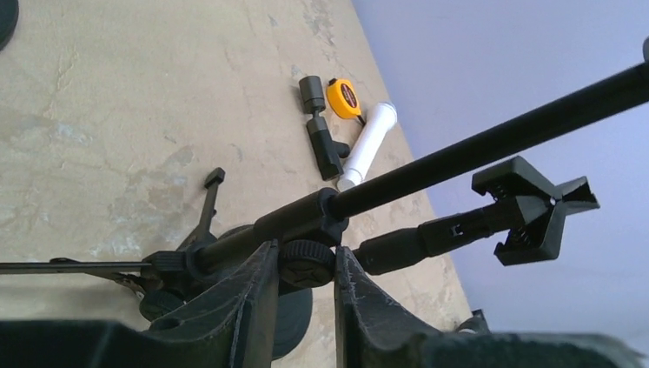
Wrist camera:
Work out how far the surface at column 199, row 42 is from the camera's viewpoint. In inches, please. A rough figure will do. 14 inches
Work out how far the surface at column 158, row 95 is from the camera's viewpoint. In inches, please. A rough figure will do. 12 inches
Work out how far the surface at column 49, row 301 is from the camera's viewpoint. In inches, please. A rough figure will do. 8 inches
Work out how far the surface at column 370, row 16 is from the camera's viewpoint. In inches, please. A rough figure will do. 32 inches
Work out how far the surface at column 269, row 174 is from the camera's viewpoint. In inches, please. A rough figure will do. 15 inches
